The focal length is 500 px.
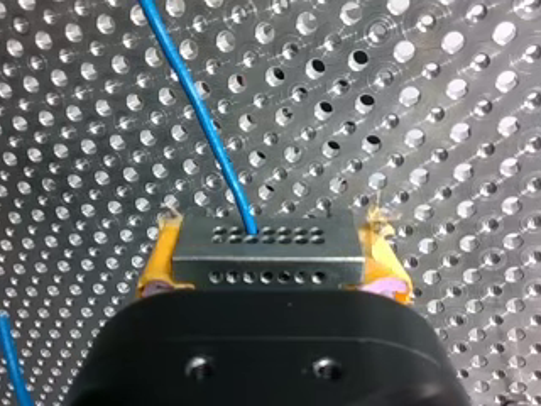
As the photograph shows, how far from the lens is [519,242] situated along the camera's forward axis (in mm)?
250

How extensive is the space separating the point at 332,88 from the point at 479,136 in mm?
70

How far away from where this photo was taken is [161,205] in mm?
298

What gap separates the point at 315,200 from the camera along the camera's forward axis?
0.269 m

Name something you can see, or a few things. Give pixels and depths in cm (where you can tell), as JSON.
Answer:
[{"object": "blue cable", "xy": [200, 110]}, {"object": "perforated table", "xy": [501, 127], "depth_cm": 22.6}, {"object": "grey connector", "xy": [267, 256], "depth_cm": 11.4}]

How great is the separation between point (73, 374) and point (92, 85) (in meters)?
0.248

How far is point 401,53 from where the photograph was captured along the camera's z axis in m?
0.222

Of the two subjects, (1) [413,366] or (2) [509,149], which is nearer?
(1) [413,366]

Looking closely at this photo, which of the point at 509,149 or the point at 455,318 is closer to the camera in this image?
the point at 509,149

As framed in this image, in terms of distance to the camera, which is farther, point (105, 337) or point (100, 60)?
point (100, 60)

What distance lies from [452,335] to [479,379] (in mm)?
36

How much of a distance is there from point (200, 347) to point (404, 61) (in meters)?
0.184

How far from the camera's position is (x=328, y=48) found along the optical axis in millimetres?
229

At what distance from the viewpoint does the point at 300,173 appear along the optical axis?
264 millimetres

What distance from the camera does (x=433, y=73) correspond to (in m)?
0.222

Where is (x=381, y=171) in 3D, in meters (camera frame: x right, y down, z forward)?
(0.055, -0.015, 0.251)

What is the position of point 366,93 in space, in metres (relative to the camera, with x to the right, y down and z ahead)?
(0.044, -0.050, 0.235)

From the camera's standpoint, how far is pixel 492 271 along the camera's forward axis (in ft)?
0.856
